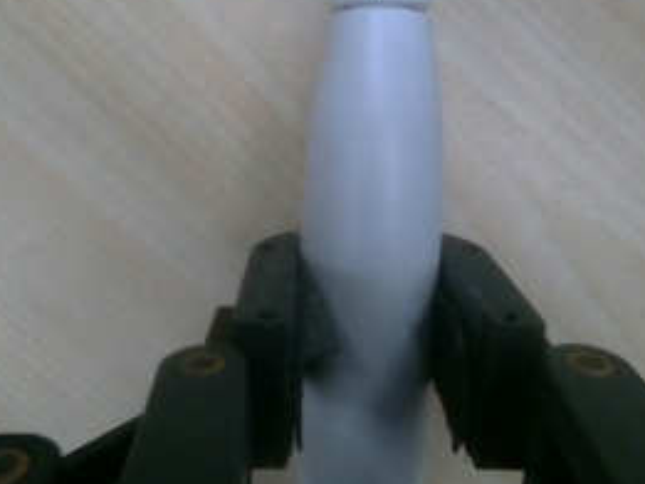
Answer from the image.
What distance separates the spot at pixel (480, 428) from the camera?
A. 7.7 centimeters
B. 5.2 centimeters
A. 7.7 centimeters
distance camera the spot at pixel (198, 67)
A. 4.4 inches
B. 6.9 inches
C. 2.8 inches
A. 4.4 inches
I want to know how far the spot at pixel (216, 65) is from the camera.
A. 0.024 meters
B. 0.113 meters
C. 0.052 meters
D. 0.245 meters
B. 0.113 meters
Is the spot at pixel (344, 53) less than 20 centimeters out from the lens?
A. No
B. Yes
B. Yes
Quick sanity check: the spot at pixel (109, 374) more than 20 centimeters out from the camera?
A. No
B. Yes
A. No
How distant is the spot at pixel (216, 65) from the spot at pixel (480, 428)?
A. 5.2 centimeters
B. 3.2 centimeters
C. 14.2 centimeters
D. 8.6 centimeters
D. 8.6 centimeters
